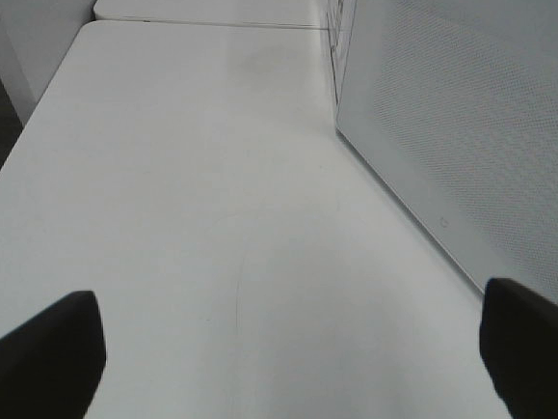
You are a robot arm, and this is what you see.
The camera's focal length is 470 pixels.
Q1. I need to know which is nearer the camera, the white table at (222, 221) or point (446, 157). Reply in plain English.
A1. Of the white table at (222, 221) and point (446, 157), the one in front from the camera's view is point (446, 157).

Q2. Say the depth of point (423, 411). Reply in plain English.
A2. From the lens, point (423, 411) is about 34.5 cm away.

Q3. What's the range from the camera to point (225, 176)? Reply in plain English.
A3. Point (225, 176) appears at a camera distance of 48.6 cm.

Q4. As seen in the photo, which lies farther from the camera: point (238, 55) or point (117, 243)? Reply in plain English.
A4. Comparing point (238, 55) with point (117, 243), the object at greater depth is point (238, 55).

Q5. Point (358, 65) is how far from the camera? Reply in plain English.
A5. The depth of point (358, 65) is 45.4 cm.

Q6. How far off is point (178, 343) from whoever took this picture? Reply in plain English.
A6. The camera's distance to point (178, 343) comes out to 37.1 cm.

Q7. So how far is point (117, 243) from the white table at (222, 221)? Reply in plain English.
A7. The Euclidean distance from point (117, 243) to the white table at (222, 221) measures 9.4 cm.

